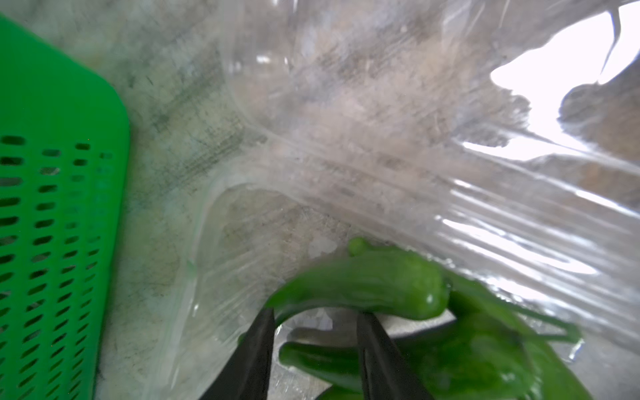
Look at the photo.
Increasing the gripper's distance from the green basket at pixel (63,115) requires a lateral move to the right.
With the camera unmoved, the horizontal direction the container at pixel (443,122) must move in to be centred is left.
